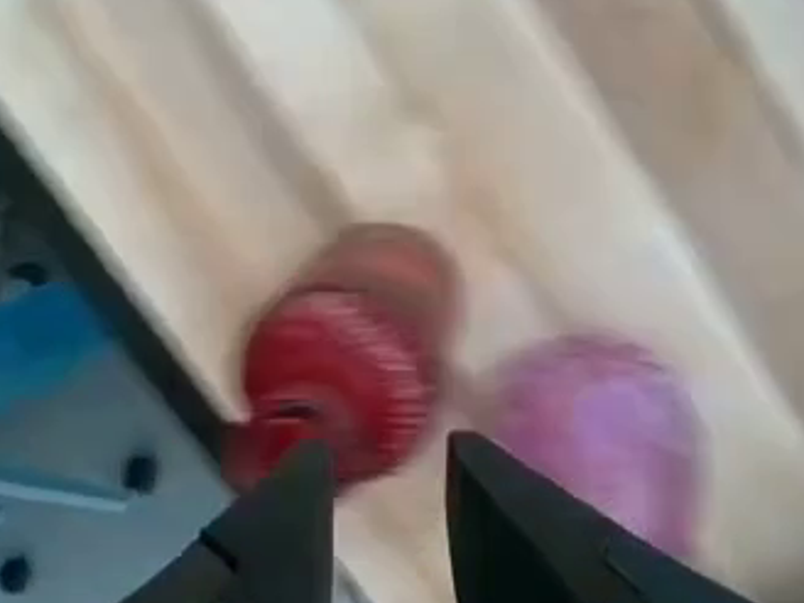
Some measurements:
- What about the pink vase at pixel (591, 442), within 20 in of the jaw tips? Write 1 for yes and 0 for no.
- 1
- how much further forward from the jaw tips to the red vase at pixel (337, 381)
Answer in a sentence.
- The approach depth from the fingertips to the red vase at pixel (337, 381) is about 8.4 cm.
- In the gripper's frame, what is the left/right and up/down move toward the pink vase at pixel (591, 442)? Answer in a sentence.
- Aligning the claw with the pink vase at pixel (591, 442) in gripper coordinates takes 8.7 cm to the right and 7.9 cm down.
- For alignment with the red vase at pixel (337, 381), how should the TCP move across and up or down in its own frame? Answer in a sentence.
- The sideways and vertical offset from the gripper's axis to the red vase at pixel (337, 381) is 0.6 cm to the left and 2.4 cm down.
